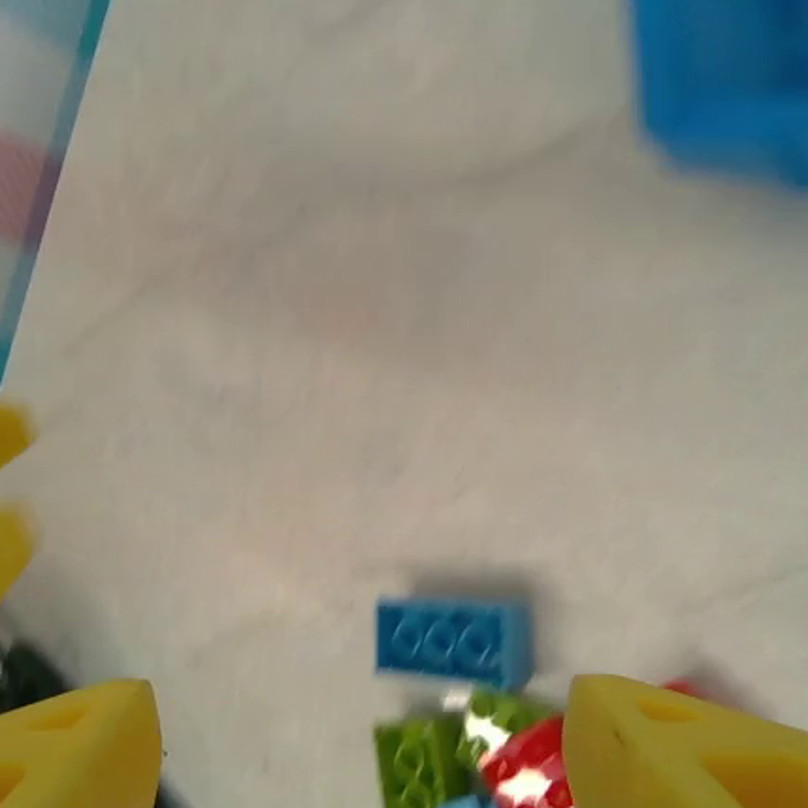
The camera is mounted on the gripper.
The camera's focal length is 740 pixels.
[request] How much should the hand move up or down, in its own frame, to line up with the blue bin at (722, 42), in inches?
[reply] up by 3.2 in
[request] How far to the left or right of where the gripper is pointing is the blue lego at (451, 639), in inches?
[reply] right by 1.6 in
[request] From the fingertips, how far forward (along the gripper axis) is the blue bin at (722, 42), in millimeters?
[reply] 195 mm
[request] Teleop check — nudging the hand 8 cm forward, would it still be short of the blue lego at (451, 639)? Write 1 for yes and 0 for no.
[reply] 1
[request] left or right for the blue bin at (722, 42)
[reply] right
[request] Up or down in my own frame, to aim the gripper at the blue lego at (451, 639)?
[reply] down
